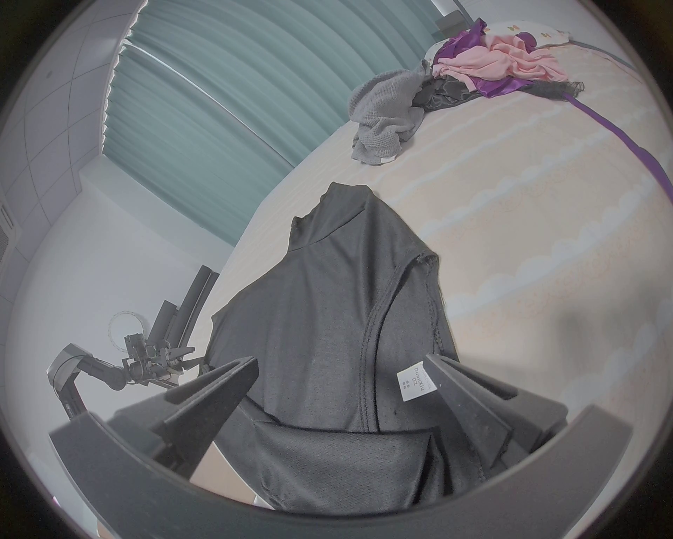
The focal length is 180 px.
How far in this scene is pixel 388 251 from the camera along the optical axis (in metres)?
0.169

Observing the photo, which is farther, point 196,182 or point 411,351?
point 196,182

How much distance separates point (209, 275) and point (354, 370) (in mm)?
2548

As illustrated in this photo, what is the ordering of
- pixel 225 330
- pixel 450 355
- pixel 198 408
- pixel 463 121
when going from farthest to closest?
pixel 225 330 > pixel 463 121 > pixel 450 355 > pixel 198 408

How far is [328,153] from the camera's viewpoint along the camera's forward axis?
0.655m

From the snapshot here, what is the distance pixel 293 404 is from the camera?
0.150m

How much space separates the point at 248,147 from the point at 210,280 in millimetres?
1650

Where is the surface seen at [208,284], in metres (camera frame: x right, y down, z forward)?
(-1.623, 0.182, 2.018)

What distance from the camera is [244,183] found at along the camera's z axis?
1.697 metres

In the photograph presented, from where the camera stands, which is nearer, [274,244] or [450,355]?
[450,355]

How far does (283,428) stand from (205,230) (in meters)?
2.868

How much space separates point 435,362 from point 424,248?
0.304ft

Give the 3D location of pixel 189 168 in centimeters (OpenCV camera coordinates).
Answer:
(-163.2, -112.2, 150.2)

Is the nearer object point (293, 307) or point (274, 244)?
point (293, 307)

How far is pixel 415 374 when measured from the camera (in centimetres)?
10.1

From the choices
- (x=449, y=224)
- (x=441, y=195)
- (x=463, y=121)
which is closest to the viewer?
(x=449, y=224)

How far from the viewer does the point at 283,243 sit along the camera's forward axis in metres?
0.405

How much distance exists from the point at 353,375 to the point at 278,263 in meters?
0.287

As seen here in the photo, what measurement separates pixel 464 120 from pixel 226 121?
73.63 inches

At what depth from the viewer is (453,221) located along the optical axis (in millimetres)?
139

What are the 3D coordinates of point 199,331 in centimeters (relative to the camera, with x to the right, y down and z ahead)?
(-59.2, 26.8, 65.2)

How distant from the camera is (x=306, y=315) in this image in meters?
0.205

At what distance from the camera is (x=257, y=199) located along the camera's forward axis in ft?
6.093
